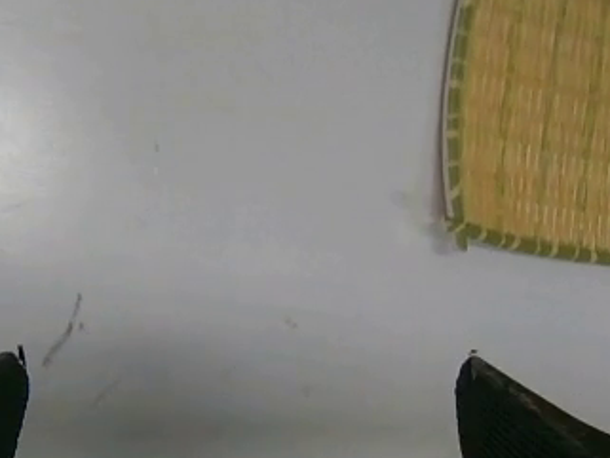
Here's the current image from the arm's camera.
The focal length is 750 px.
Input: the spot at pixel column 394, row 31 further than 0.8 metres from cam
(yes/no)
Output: No.
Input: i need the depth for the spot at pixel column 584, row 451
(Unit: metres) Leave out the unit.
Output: 0.094
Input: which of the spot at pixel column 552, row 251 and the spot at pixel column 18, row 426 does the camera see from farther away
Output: spot at pixel column 552, row 251
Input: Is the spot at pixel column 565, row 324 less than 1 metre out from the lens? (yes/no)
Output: Yes.
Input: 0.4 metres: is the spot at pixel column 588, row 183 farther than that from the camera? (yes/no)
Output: Yes.
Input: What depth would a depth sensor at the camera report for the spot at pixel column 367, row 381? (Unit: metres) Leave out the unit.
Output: 0.440
